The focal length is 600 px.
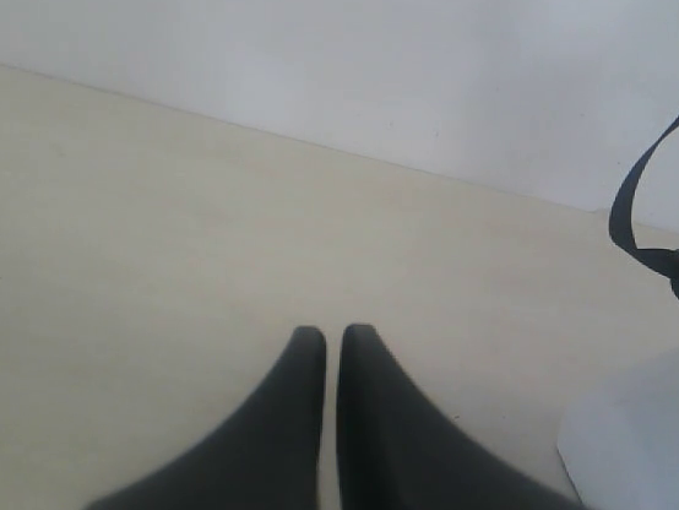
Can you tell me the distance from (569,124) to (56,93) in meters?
0.548

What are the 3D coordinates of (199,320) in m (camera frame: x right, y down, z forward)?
(-0.092, 0.043, 0.399)

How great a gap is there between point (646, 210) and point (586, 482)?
0.459m

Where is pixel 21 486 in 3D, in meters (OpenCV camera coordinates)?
(-0.145, 0.105, 0.282)

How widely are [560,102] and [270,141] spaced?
31.7cm

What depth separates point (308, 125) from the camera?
26.43 inches

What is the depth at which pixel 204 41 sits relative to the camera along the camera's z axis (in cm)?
62.2

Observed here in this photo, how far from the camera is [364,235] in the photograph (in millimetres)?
542

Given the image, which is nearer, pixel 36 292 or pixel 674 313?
pixel 36 292

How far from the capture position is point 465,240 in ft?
1.903

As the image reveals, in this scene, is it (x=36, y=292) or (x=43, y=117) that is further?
(x=43, y=117)

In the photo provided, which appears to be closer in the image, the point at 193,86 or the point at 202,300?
the point at 202,300

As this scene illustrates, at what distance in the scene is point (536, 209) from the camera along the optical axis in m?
0.686

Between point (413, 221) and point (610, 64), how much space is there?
0.266 meters

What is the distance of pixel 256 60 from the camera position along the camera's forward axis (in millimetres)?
630

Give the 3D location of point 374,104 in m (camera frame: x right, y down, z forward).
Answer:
(0.038, -0.164, 0.652)

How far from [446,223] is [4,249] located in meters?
0.385

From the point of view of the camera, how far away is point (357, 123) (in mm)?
666

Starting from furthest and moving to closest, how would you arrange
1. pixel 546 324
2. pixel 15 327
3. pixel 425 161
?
pixel 425 161
pixel 546 324
pixel 15 327

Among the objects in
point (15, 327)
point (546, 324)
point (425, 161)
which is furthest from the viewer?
point (425, 161)

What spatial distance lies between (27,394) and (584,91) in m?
0.580

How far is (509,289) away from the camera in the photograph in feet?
1.724

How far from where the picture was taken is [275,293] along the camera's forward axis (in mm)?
442
